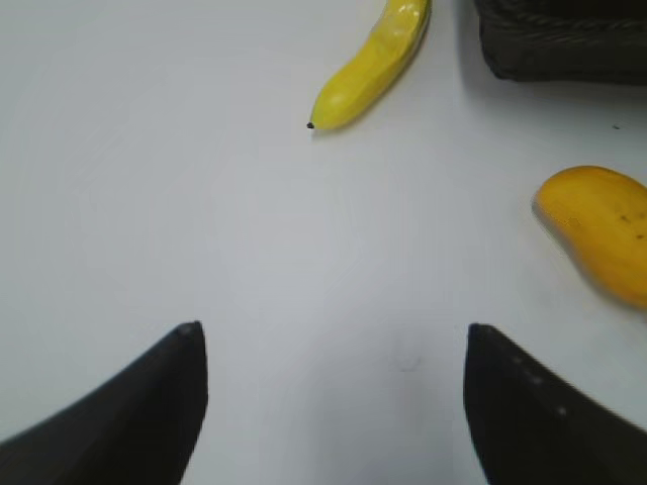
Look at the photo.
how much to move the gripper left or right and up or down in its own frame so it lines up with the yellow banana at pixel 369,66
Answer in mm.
right 27; up 57
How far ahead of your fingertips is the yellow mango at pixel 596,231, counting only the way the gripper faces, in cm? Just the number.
19.8
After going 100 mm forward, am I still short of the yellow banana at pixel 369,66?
yes
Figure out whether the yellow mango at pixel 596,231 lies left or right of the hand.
right
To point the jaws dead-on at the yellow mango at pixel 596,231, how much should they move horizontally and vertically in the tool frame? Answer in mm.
right 169; down 42
